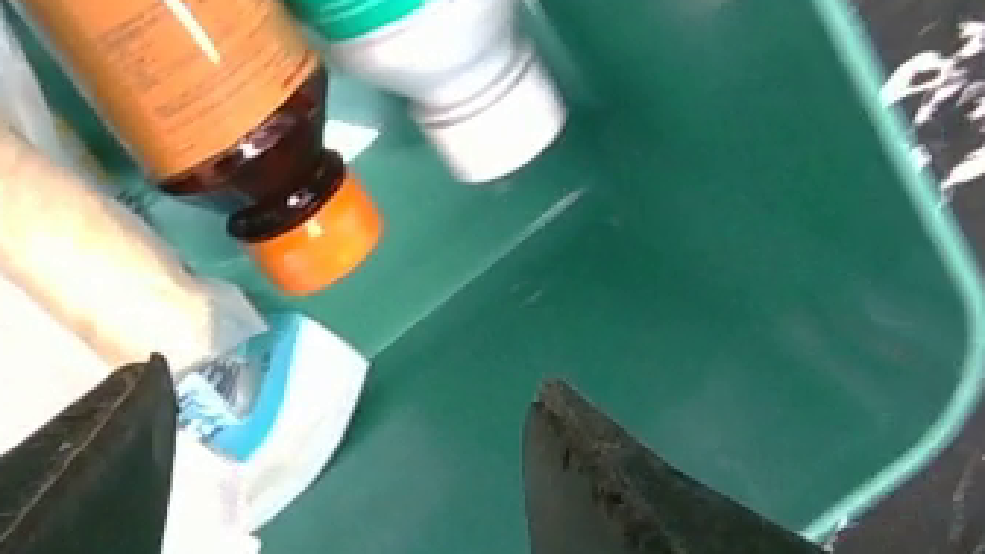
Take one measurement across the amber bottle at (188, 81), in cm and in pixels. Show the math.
True size ≈ 3.9 cm
Opposite edges: (119, 134), (283, 10)
Size in the image = √((283 - 119)² + (134 - 10)²) = 206 px
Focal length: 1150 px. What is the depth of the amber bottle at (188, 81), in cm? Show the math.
Depth = focal length × true size / size in the image = 1150 × 3.9 / 206 = 21.8 cm
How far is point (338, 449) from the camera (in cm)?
27.9
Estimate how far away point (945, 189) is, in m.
0.33
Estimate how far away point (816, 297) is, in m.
0.21
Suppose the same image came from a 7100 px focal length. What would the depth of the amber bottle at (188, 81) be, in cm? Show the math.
Depth = focal length × true size / size in the image = 7100 × 3.9 / 206 = 134.4 cm
